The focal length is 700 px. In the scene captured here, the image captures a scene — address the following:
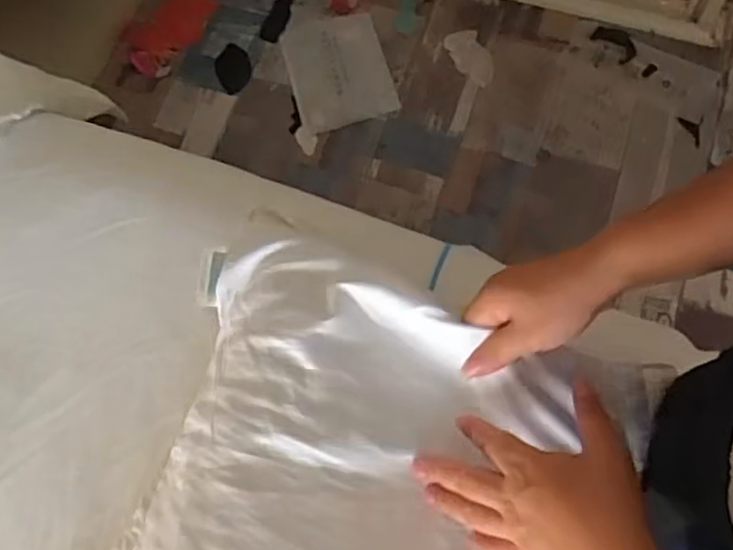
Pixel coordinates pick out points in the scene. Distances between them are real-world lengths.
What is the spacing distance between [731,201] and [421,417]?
10.55 inches

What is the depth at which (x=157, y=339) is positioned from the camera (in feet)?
2.917

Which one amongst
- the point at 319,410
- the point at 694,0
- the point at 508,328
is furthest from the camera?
the point at 694,0

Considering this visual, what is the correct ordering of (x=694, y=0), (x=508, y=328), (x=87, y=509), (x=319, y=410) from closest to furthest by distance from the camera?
(x=508, y=328), (x=319, y=410), (x=87, y=509), (x=694, y=0)

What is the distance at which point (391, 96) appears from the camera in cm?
140.4

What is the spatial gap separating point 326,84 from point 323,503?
3.504 feet

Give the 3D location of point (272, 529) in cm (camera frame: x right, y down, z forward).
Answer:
(-6.3, 17.5, 51.4)

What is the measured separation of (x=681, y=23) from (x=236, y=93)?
92.9 centimetres

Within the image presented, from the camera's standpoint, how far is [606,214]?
1313 mm

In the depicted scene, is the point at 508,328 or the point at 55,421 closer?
the point at 508,328

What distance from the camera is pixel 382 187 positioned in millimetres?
1381

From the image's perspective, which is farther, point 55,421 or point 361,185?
point 361,185

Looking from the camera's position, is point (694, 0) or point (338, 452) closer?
point (338, 452)

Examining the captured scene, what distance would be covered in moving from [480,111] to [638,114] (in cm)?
31.4

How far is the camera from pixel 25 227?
3.024 ft

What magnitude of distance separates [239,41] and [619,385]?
1.169m

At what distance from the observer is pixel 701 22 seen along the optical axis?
130.0cm

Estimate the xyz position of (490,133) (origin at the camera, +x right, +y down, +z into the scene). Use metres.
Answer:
(0.253, -0.287, 1.369)

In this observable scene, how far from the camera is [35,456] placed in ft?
2.852

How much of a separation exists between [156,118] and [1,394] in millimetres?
749

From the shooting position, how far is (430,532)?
20.61 inches

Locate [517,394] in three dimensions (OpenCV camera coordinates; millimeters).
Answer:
(111, 85, 506)

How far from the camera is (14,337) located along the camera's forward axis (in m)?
0.899
